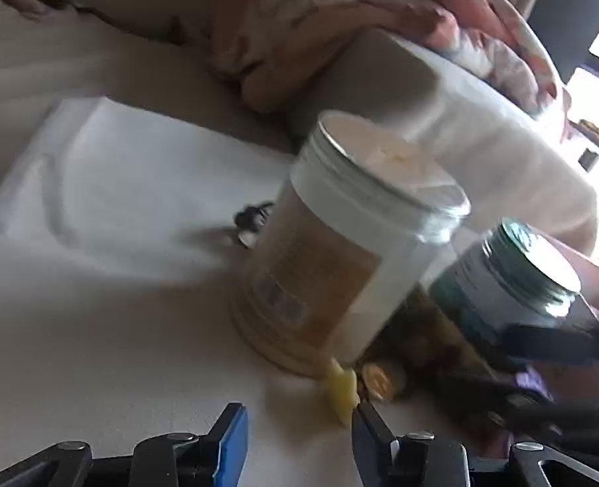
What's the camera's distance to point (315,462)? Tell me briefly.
Depth: 18.8 centimeters.
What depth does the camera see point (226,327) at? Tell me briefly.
Roughly 22.7 centimeters from the viewpoint.
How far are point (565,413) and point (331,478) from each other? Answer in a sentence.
They're about 9.6 centimeters apart.
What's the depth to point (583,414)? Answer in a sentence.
It's about 14.8 centimeters away.
